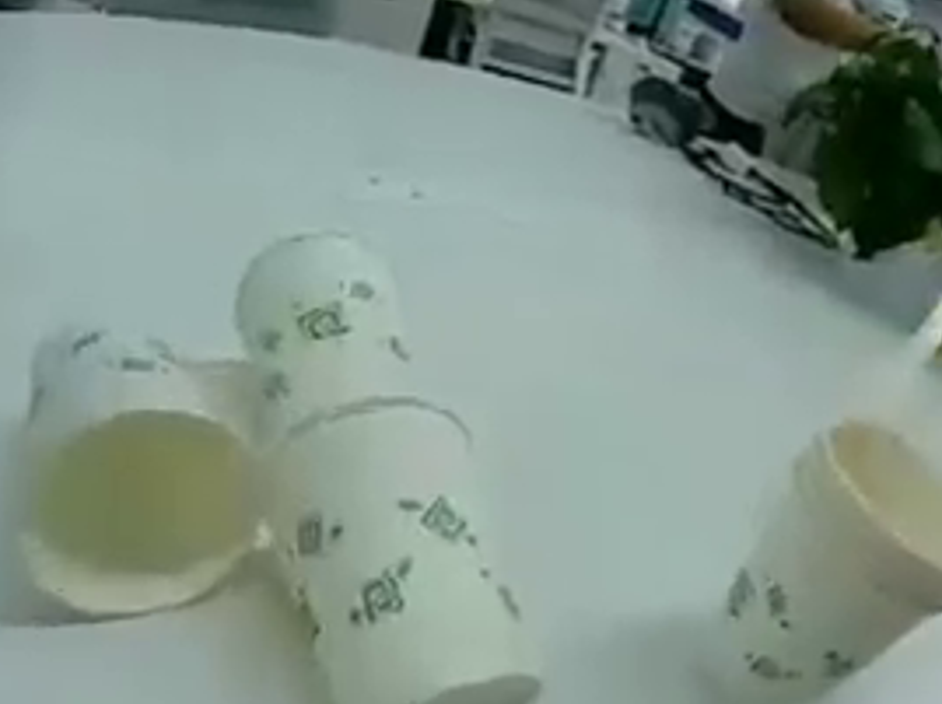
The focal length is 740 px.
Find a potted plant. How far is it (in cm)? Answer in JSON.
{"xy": [919, 166], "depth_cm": 63.3}
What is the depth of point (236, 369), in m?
0.308
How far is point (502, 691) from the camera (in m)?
0.184
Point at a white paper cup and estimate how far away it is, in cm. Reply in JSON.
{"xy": [320, 299], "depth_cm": 25.8}
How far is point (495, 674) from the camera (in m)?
0.175
